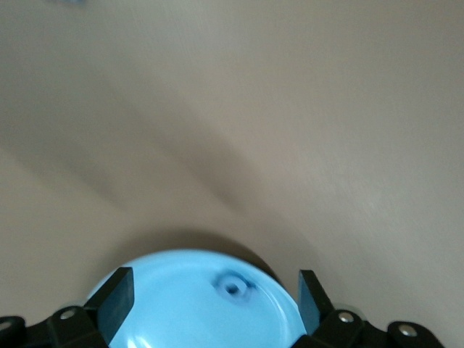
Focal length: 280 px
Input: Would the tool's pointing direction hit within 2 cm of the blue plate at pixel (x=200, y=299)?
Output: no
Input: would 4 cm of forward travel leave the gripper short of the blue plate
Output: yes
